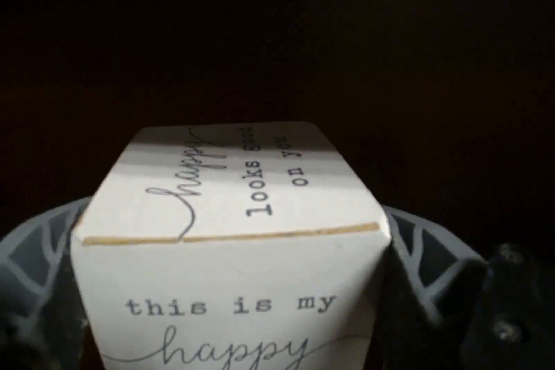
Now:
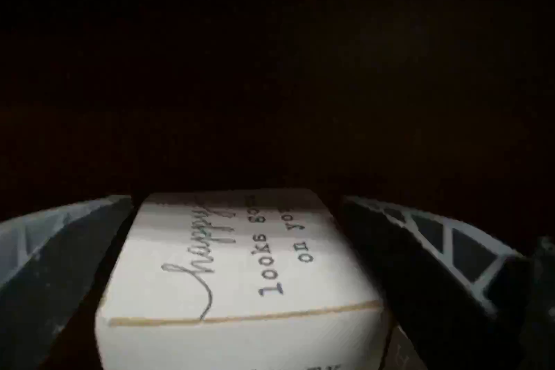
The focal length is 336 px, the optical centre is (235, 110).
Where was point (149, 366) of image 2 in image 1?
[128, 291]
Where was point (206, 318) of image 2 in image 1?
[185, 237]
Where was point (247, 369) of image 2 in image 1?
[233, 296]
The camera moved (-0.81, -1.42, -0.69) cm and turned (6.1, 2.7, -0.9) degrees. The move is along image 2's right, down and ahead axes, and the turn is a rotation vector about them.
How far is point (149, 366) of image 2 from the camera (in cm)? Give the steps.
Match in image 1: (128, 291)
Lens distortion: too large to triangulate
Depth ≈ 7.8 cm
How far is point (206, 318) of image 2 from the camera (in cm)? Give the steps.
Match in image 1: (185, 237)
Lens distortion: too large to triangulate
Depth ≈ 7.8 cm
